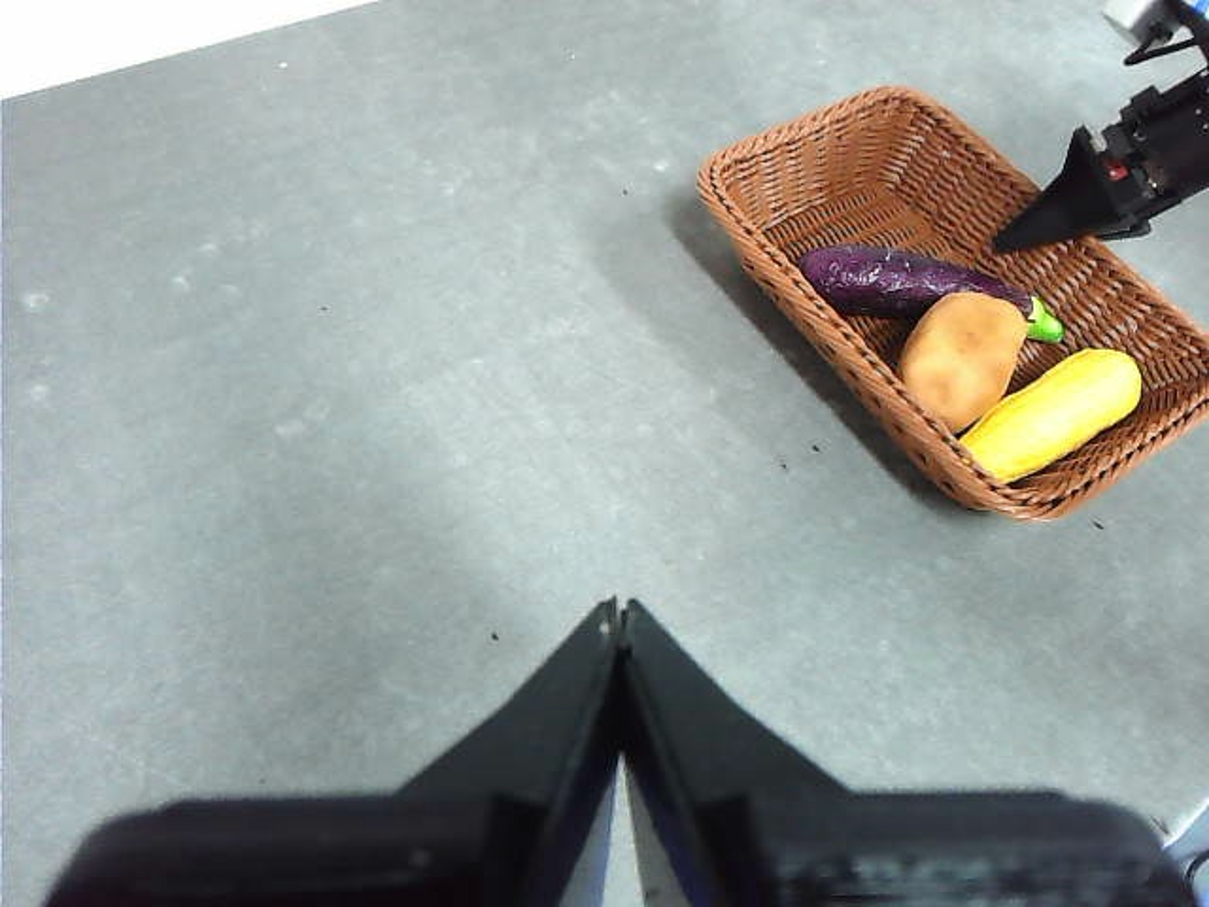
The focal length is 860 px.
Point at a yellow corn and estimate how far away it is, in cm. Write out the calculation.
Position in the image: (1056, 414)
Edge pixels: (1034, 380), (1078, 448)
Size in pixels = √((1078 − 1034)² + (448 − 380)²) = 81 px
Physical size ≈ 4.4 cm
Depth = focal length × physical size / size in pixels = 860 × 4.4 / 81 = 46.7 cm
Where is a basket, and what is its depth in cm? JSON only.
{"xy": [873, 384], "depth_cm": 46.6}
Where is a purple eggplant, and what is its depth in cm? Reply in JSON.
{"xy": [898, 282], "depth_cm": 52.0}
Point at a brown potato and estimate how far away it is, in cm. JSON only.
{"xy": [962, 358], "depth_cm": 47.6}
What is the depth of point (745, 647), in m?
0.435
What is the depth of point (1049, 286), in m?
0.549
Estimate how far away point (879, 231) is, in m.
0.610
